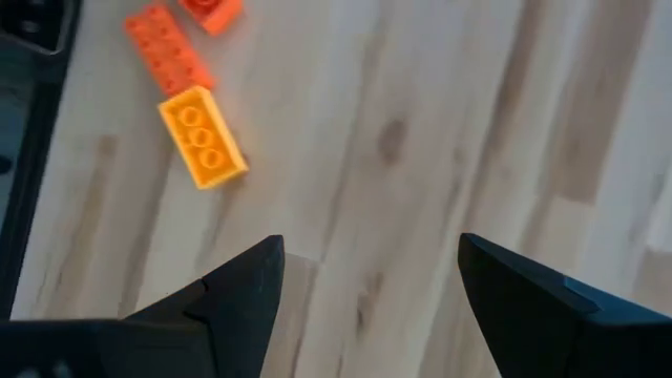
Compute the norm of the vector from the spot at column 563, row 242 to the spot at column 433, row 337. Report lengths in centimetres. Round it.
Around 12 centimetres.
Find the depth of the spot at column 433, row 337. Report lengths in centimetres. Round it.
Maybe 25 centimetres.
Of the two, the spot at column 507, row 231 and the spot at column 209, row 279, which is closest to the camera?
I'd say the spot at column 209, row 279.
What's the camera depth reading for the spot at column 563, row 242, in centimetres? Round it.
Close to 25 centimetres.
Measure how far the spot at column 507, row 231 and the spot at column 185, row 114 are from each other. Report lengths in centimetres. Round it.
My estimate is 25 centimetres.
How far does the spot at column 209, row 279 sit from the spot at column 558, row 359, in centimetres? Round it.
approx 7 centimetres
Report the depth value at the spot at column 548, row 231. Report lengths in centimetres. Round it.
The camera is 25 centimetres from the spot at column 548, row 231.
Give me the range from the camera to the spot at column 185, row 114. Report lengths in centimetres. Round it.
Somewhere near 24 centimetres.
